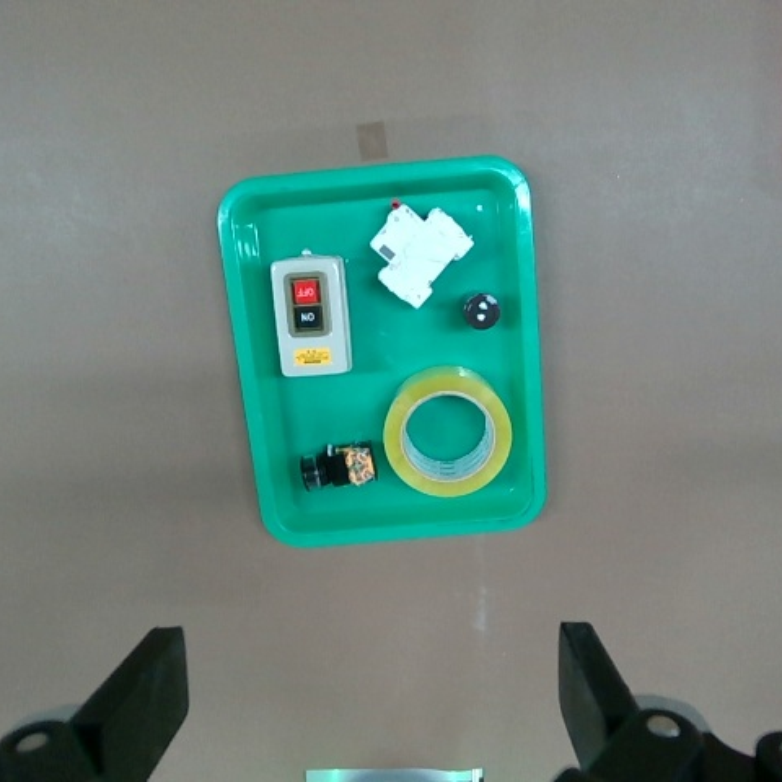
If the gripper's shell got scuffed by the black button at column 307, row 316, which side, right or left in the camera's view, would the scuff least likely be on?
Right
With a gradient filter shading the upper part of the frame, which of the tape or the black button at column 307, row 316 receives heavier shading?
The black button
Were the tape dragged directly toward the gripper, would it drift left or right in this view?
Left
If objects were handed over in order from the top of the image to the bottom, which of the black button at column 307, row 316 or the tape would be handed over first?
The black button
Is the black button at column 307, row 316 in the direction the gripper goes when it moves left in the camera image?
Yes
